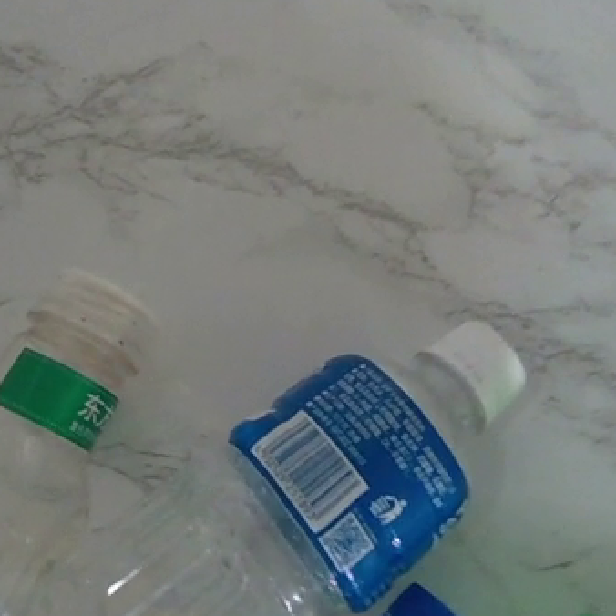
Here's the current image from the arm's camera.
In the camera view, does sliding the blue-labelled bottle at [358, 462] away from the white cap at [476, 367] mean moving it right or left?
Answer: left
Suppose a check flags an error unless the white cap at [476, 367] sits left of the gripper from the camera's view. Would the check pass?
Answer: no
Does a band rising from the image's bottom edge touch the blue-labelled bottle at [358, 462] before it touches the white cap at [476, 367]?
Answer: yes
